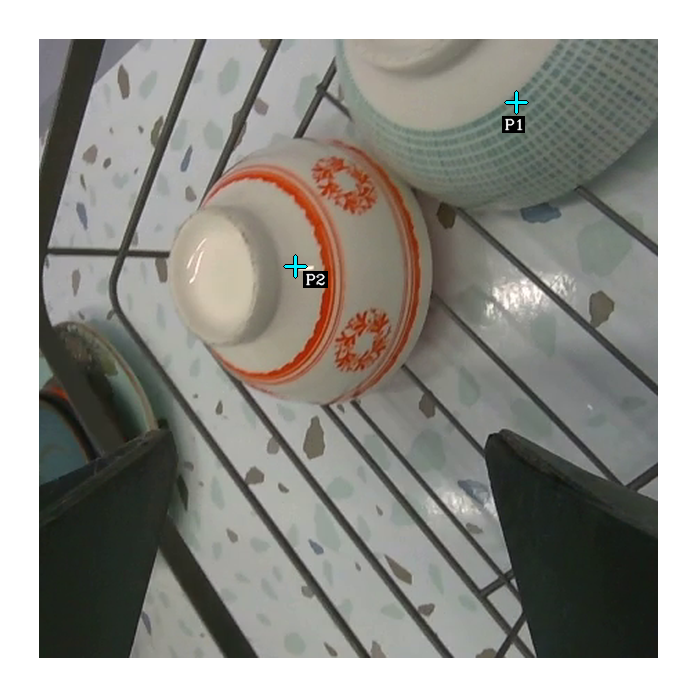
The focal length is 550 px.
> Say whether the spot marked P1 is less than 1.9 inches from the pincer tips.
No
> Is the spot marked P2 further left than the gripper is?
Yes
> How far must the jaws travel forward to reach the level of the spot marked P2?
2.5 inches
